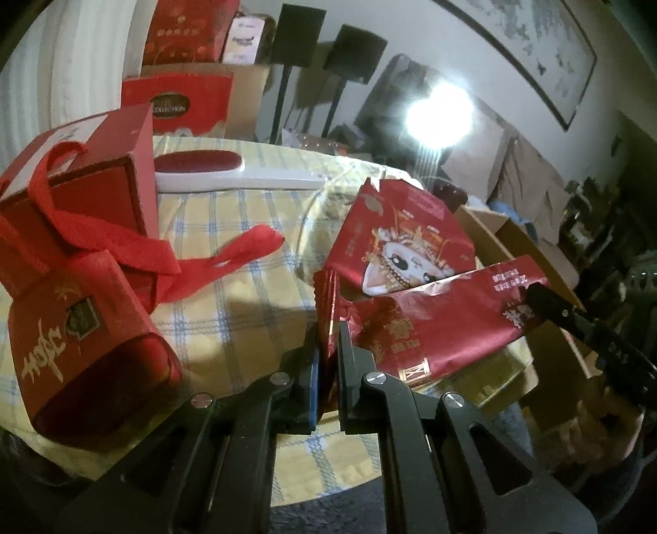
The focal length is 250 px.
- The point at (188, 223) is how far from the camera, in cm? No need to be exact.
- 19 cm
- Would you say the point at (392, 340) sits under 20 cm away from the camera?
- Yes
- i need the depth for the white lint brush located at (230, 171)
Report lengths in cm. No need to be exact.
- 23 cm
- Depth reading at the point at (478, 333), in cm? No need to be exact.
- 13 cm
- Estimate depth: the red gift bag located at (411, 255). Report lengths in cm. No need to be exact.
- 22 cm
- Straight-line distance, the red gift bag located at (411, 255) to the point at (315, 257), in cm? No need to be exact.
- 9 cm
- Report the depth value at the checked tablecloth located at (246, 296). Report lengths in cm. No need to be exact.
- 17 cm
